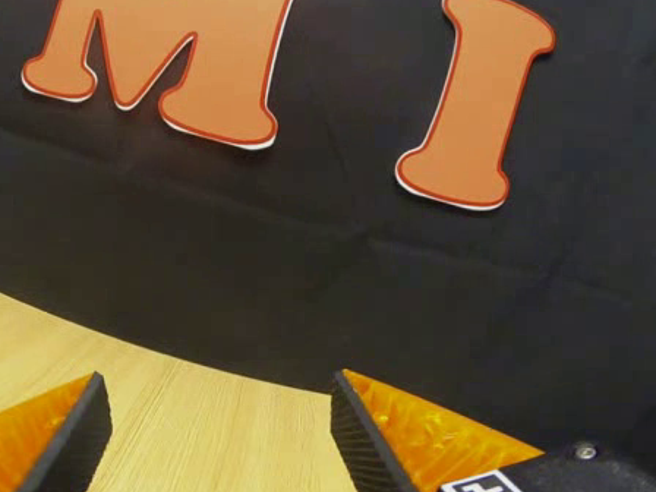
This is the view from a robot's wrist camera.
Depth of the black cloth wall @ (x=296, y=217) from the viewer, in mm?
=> 608
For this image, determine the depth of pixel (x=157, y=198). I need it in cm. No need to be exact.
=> 59
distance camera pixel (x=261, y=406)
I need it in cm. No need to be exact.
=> 65
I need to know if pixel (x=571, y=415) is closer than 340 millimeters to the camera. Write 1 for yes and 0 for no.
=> 0
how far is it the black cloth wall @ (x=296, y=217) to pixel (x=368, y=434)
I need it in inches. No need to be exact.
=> 20
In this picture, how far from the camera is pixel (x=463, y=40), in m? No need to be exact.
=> 0.54
